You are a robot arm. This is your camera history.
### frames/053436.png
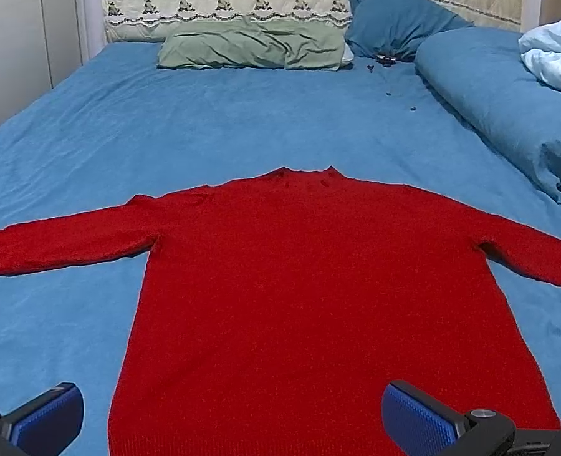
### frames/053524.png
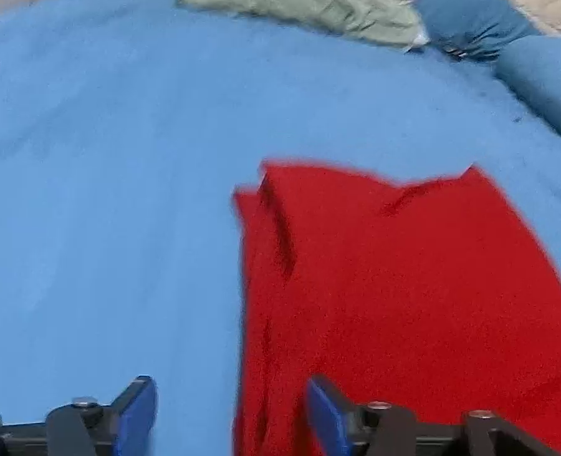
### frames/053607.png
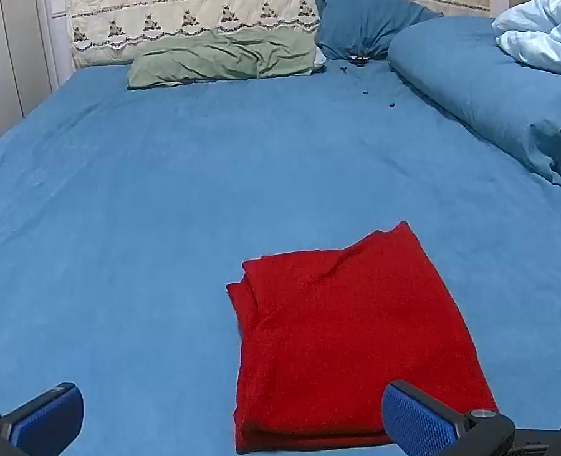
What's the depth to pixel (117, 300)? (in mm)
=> about 491 millimeters
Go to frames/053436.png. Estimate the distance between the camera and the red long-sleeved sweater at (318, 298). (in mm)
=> about 510 millimeters
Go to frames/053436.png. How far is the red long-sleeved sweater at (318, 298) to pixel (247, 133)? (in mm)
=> about 526 millimeters
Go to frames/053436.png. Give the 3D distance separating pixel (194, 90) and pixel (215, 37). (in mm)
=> about 357 millimeters
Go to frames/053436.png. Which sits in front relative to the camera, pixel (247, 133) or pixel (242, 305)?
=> pixel (242, 305)
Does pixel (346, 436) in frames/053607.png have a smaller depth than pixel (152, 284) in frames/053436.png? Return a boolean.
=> true
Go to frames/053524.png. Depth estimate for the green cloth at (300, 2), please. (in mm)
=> about 1057 millimeters
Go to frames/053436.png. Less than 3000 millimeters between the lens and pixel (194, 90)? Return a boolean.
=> true
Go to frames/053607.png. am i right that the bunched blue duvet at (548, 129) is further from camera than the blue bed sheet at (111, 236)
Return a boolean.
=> true
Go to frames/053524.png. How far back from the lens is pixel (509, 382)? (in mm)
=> about 196 millimeters
